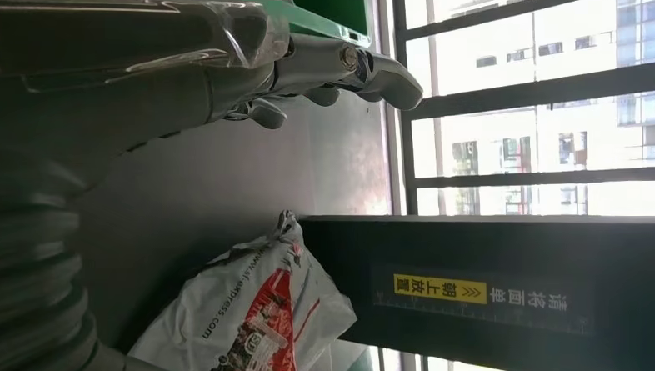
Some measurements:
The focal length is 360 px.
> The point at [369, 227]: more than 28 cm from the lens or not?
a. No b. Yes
b. Yes
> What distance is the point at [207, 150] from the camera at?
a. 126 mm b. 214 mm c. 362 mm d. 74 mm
c. 362 mm
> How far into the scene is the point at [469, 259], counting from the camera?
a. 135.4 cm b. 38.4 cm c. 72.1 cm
b. 38.4 cm
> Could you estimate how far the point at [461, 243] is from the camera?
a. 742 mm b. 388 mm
b. 388 mm
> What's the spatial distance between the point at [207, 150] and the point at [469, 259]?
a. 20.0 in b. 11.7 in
b. 11.7 in
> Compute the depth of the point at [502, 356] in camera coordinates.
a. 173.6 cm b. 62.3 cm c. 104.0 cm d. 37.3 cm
d. 37.3 cm
